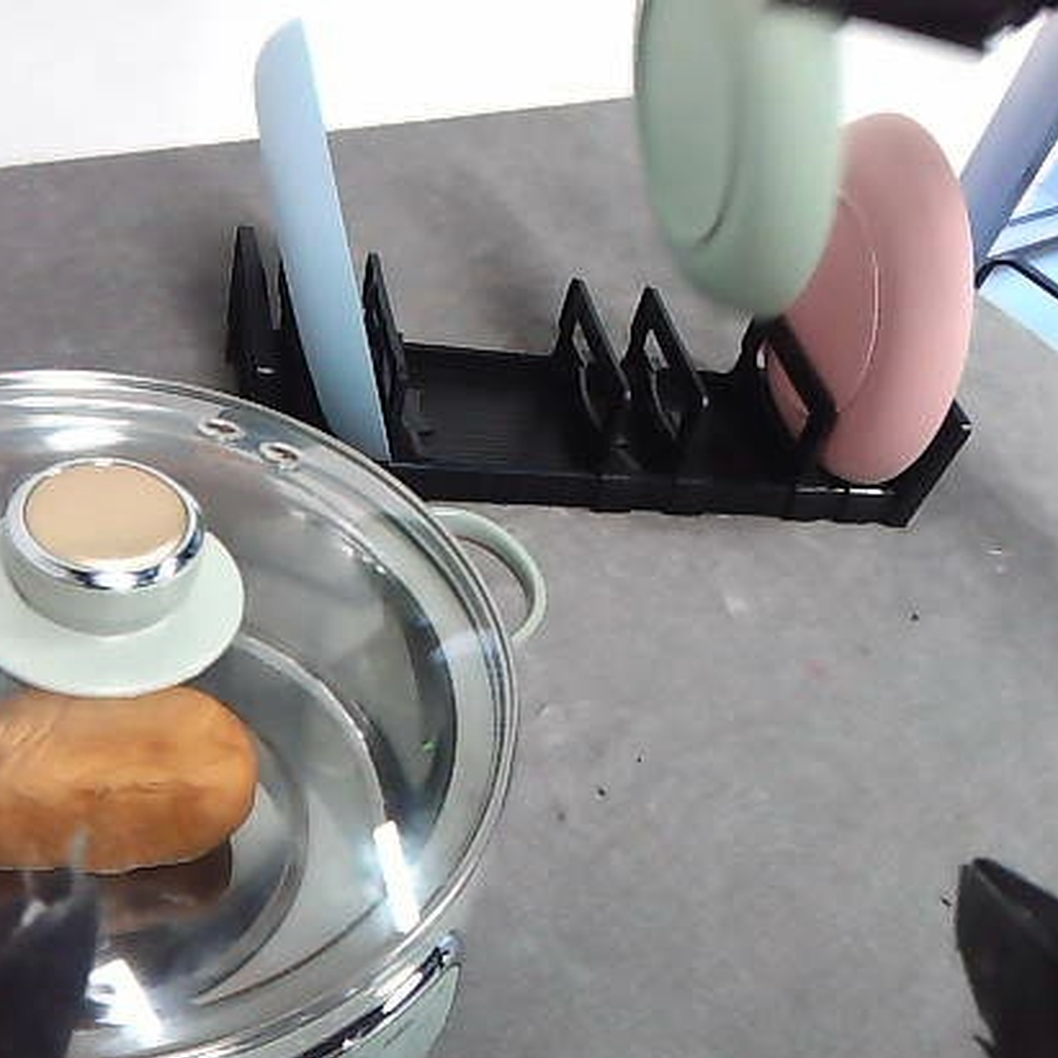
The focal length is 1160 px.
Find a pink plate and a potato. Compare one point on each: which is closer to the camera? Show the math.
Pink plate: at (894, 294), depth ≈ 58.0 cm
Potato: at (99, 776), depth ≈ 35.6 cm
Compare the depths: 35.6 < 58.0
Closer to the camera: potato
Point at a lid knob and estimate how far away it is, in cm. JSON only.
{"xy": [101, 547], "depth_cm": 28.9}
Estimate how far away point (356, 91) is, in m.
0.87
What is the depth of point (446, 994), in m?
0.35
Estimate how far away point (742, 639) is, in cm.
61.8
